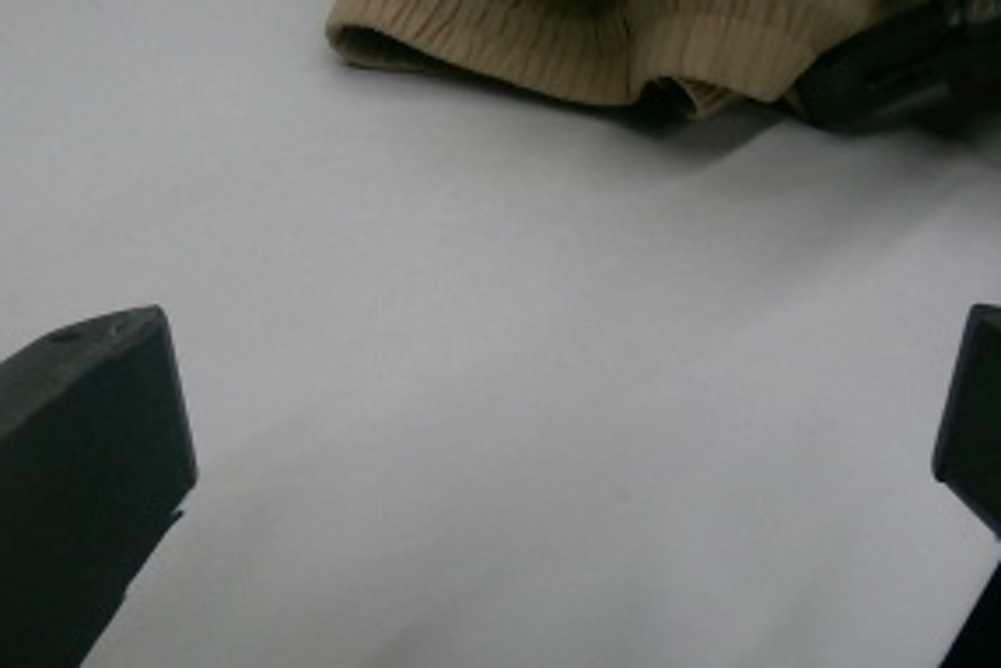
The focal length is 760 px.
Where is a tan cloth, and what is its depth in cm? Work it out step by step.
Pixel: (589, 33)
Edges: (330, 38), (841, 38)
Apparent size = 841 − 330 = 511 px
True size ≈ 15.1 cm
Distance from the camera = focal length × true size / apparent size = 760 × 15.1 / 511 = 22.5 cm
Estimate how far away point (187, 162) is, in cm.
19.3
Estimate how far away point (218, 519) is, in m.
0.133
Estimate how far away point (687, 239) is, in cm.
19.5
